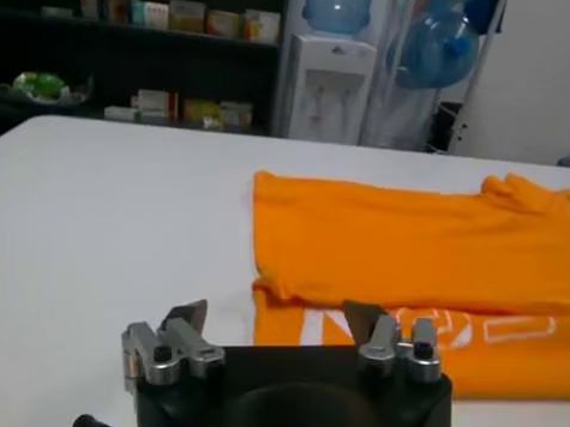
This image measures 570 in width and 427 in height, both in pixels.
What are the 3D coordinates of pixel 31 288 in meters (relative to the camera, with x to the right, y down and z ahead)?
(-0.182, 0.054, 0.271)

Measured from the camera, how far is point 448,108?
1919 mm

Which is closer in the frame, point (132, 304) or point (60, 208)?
point (132, 304)

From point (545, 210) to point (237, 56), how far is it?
156.7 cm

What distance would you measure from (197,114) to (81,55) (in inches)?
23.08

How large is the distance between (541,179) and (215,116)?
4.664ft

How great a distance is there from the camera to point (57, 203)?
1.237 feet

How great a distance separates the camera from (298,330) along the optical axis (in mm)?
275

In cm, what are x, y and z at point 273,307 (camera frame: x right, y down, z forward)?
(-0.9, 7.0, 29.2)

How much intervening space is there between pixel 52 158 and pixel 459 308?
469mm

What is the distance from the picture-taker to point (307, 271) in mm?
333

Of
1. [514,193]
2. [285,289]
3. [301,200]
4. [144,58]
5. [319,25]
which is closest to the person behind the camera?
[285,289]

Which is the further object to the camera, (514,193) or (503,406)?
(514,193)

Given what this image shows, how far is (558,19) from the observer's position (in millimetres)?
1903

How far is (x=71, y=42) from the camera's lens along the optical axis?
170.7cm

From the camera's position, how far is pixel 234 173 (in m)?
0.50

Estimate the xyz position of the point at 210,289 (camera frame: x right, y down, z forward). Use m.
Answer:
(-0.058, 0.059, 0.300)

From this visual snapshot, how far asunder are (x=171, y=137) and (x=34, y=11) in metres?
1.58

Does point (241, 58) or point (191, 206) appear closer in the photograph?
point (191, 206)

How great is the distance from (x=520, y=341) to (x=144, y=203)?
0.35 metres

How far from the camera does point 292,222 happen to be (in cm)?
40.7

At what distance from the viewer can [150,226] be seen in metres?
0.36

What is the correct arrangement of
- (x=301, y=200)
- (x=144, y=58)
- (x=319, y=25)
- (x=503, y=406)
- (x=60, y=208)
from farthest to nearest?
(x=144, y=58), (x=319, y=25), (x=301, y=200), (x=60, y=208), (x=503, y=406)
